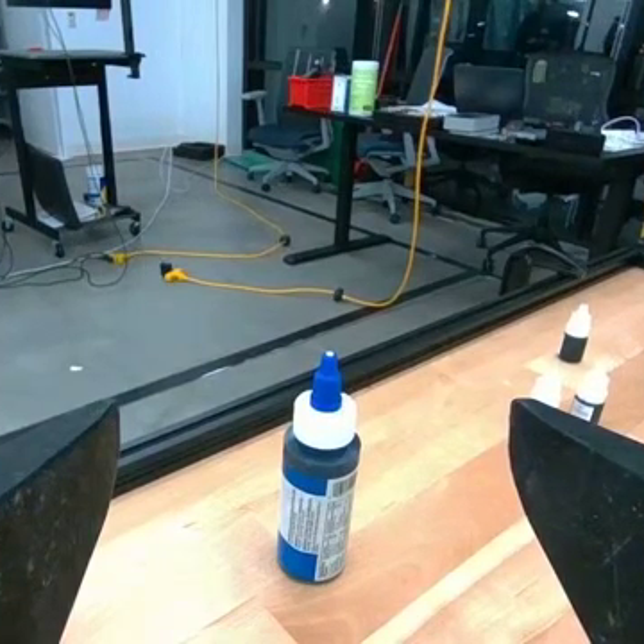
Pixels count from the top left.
| the blue-capped bottle at 321,440 breadth (cm) | 3.1 |
| the blue-capped bottle at 321,440 depth estimate (cm) | 24.4 |
